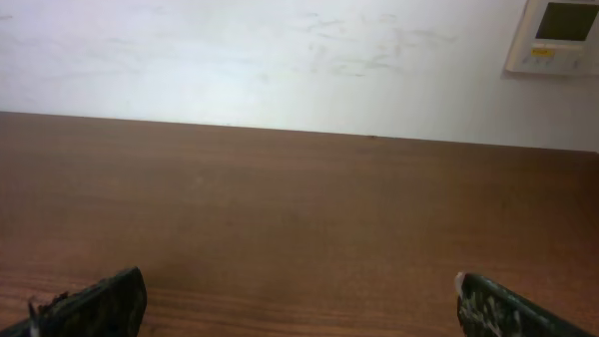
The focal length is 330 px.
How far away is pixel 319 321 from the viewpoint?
0.908 ft

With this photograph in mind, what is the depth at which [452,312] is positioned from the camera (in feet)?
0.949

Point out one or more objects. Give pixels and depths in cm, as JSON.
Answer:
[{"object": "white wall", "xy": [289, 59], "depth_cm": 56.9}]

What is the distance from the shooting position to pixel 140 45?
569 mm

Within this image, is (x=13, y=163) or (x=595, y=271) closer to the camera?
(x=595, y=271)

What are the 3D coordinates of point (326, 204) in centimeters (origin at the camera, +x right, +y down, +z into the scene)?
(3.6, 4.8, 42.6)

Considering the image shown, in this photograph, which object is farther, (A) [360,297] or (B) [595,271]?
(B) [595,271]

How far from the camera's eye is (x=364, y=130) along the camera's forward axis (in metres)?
0.624

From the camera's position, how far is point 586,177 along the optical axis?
52.6 cm

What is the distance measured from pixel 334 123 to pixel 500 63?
0.307 meters

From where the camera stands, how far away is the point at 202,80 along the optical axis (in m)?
0.594

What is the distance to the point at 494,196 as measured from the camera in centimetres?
46.3

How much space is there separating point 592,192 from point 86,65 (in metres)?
0.874

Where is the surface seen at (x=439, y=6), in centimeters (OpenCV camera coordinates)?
(22.9, -26.4, 51.9)

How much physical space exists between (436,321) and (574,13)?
21.49 inches

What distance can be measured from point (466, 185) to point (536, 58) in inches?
10.53

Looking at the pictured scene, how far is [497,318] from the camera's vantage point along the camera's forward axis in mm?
77

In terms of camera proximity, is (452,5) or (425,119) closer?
(452,5)
